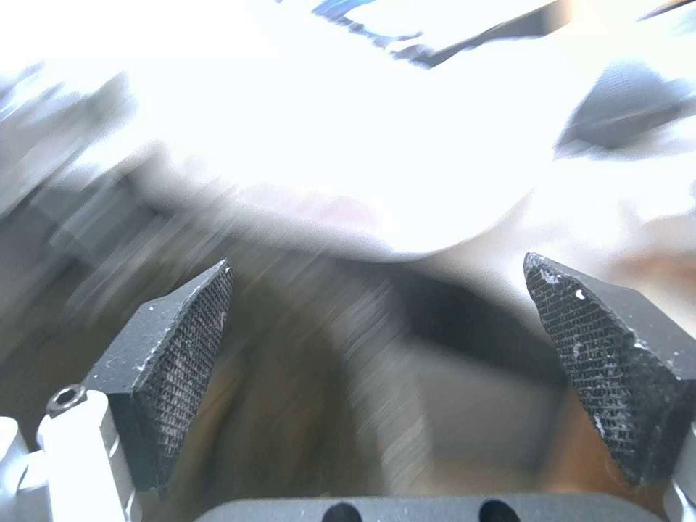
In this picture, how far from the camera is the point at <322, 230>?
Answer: around 554mm
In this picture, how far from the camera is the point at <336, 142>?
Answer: around 524mm
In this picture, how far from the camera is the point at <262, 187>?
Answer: around 534mm
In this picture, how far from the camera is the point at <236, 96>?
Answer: around 515mm
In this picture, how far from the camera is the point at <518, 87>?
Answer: around 501mm
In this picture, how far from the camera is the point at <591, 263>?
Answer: around 595mm
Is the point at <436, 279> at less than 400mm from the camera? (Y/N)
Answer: N
